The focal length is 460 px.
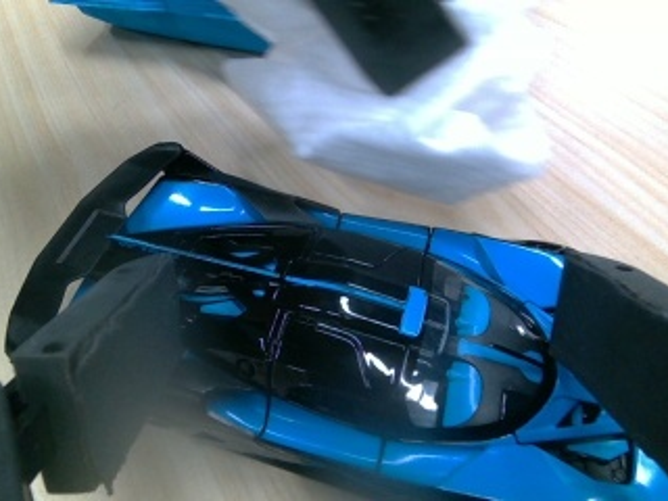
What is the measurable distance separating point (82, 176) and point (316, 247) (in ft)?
0.38

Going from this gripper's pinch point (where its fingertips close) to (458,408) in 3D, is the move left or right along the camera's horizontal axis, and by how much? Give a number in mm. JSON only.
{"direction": "right", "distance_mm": 18}

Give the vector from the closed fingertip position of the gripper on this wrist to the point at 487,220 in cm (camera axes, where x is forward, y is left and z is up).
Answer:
(3.7, -4.3, 1.6)

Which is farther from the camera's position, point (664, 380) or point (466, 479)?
point (466, 479)

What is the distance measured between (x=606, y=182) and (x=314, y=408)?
13.0 cm

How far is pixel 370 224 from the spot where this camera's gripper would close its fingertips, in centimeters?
1.6

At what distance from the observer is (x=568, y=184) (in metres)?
0.16

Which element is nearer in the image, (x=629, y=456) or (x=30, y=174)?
(x=629, y=456)

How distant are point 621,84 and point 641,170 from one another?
0.05 meters

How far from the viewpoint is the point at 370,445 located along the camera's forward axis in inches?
3.54

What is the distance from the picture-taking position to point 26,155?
0.18 metres

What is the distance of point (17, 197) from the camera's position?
166mm

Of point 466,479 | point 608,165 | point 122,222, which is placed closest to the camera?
point 466,479

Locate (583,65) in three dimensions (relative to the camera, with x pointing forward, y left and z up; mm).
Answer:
(195, -107, 79)

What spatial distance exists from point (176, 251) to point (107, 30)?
0.18 metres

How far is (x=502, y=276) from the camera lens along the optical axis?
0.365 ft

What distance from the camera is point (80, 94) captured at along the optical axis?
0.20 m

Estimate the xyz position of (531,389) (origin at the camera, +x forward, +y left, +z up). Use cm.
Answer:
(9.6, -4.1, -2.9)

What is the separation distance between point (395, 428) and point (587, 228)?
0.10 m

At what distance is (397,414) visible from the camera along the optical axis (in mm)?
91

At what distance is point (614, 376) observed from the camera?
0.242 ft

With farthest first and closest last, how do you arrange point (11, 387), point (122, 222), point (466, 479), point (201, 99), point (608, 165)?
point (201, 99) > point (608, 165) > point (122, 222) > point (466, 479) > point (11, 387)

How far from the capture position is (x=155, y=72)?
0.680 feet

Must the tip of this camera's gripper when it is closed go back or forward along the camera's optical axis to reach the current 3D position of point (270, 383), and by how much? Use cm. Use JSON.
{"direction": "back", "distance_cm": 1.9}

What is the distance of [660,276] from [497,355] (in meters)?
0.07

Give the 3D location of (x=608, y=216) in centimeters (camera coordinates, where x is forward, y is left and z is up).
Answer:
(14.9, -9.0, 1.1)

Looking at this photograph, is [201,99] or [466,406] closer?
[466,406]
